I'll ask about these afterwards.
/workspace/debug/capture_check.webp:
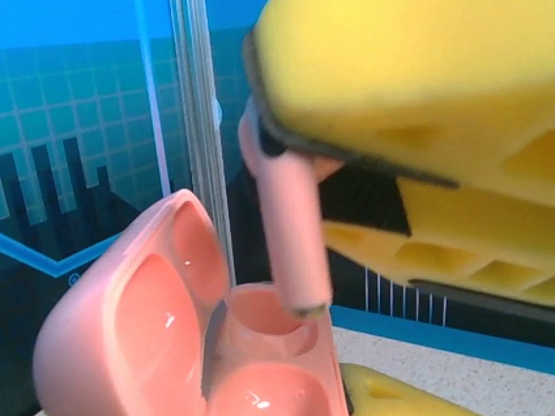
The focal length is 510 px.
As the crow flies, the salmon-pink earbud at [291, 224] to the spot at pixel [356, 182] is 0.7 inches.
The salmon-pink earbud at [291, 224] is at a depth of 2.1 inches.
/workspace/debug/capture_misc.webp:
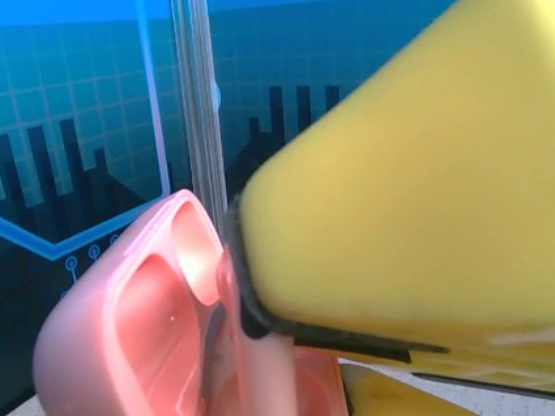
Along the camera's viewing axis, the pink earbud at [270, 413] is 2.3 inches out.
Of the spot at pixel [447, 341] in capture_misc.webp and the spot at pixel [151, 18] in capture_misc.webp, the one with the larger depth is the spot at pixel [151, 18] in capture_misc.webp.
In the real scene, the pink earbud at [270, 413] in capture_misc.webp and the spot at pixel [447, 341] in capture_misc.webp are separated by 0.9 inches, point to point.
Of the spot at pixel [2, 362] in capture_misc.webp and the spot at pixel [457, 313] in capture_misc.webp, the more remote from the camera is the spot at pixel [2, 362] in capture_misc.webp.
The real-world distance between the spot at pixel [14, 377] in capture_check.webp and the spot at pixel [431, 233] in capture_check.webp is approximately 23.9 inches.
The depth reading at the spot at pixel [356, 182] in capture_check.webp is 2.7 inches.
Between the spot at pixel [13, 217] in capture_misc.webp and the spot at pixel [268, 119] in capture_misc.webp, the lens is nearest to the spot at pixel [13, 217] in capture_misc.webp.
